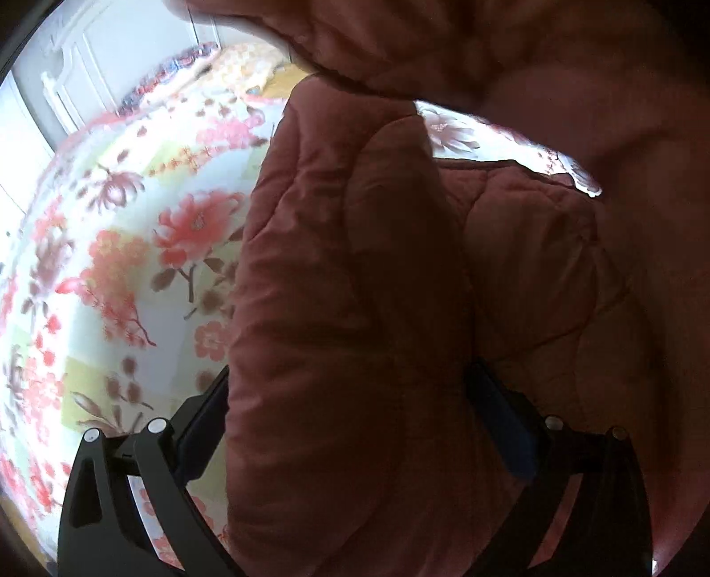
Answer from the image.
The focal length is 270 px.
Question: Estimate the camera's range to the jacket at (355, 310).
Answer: 9 cm

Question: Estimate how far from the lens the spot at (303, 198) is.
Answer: 9 cm

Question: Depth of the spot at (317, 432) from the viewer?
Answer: 7 cm

